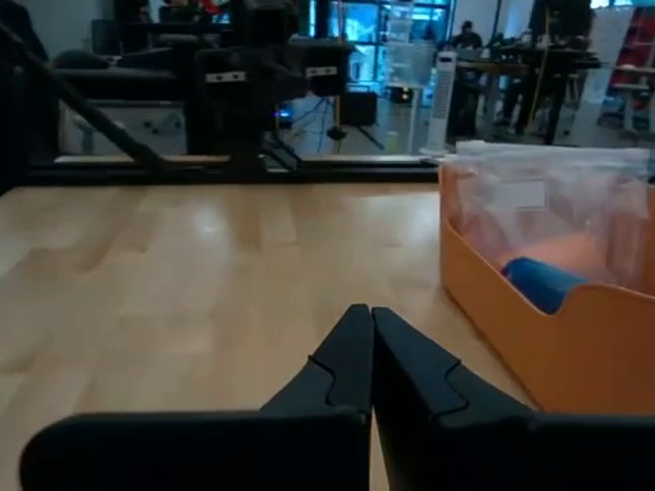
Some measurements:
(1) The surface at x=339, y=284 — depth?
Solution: around 17.8 inches
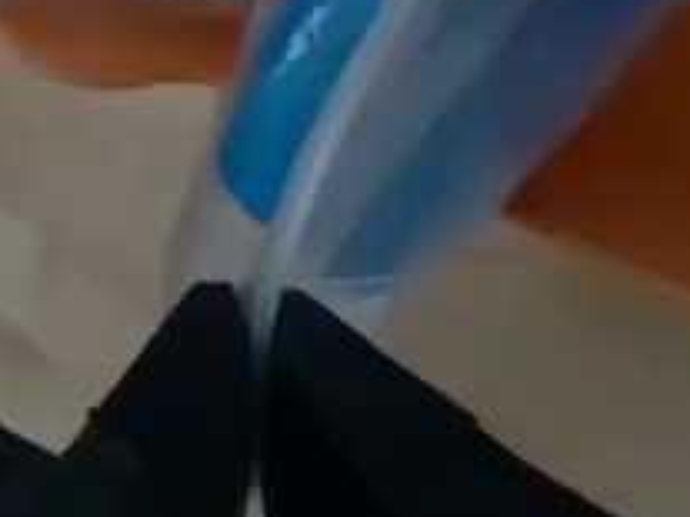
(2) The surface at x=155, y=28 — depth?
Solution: around 8.9 inches
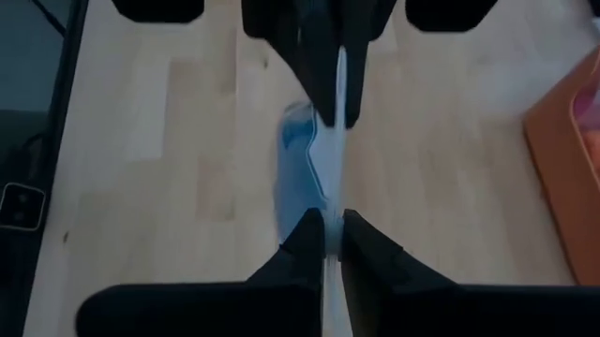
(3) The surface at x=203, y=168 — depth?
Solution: around 13.5 inches
